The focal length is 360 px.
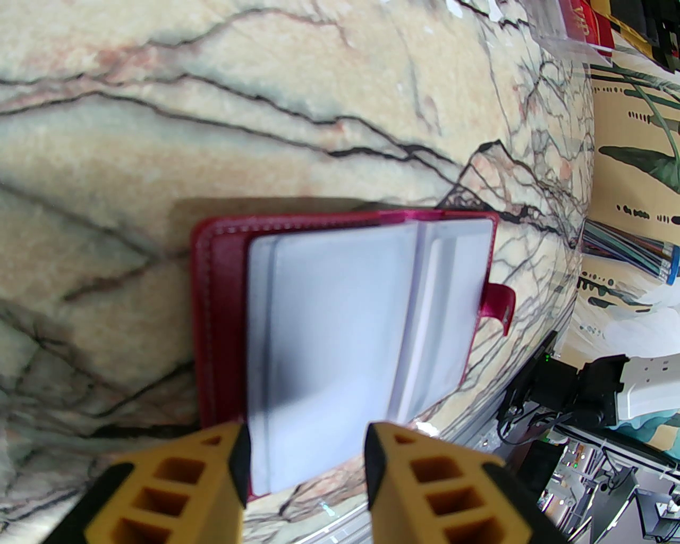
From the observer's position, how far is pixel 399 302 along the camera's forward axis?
0.395 feet

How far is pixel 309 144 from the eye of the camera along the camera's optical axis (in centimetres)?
9.3

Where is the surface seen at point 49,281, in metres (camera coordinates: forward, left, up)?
(0.061, 0.056, -0.004)

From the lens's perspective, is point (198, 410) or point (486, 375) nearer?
point (198, 410)

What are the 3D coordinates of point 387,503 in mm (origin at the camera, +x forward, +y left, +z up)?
(63, -18, -54)

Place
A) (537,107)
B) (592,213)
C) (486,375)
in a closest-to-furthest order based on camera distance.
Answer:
(537,107)
(486,375)
(592,213)

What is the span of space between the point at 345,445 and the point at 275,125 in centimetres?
11.6

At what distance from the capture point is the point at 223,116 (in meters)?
0.077

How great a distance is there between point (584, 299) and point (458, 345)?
61.3cm

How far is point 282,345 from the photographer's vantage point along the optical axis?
0.093 metres

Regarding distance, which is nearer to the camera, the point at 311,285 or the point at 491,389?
the point at 311,285

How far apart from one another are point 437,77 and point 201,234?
0.362ft

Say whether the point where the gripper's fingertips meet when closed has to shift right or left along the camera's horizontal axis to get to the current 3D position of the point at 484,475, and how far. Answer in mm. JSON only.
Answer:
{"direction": "right", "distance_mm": 41}

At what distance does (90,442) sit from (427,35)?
0.585 ft

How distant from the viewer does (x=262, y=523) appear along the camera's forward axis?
0.408ft

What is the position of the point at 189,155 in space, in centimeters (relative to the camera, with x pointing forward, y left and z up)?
(7.4, 2.7, 2.4)

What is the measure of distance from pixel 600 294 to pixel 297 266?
0.719 metres

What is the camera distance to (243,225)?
0.080 metres

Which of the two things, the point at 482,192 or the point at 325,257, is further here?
the point at 482,192

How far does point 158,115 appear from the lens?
6.7cm

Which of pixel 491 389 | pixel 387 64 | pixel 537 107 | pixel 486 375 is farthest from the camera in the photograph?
pixel 491 389

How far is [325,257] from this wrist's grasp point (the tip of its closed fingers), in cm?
4.8

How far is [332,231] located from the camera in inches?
3.72

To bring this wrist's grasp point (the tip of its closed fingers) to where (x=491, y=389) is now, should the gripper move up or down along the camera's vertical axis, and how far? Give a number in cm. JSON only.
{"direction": "down", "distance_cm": 6.7}

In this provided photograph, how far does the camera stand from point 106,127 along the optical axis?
0.061 metres

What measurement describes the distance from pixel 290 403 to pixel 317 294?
0.035 meters

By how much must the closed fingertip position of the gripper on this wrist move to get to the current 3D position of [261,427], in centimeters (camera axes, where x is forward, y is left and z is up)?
(0.5, 0.9, -0.4)
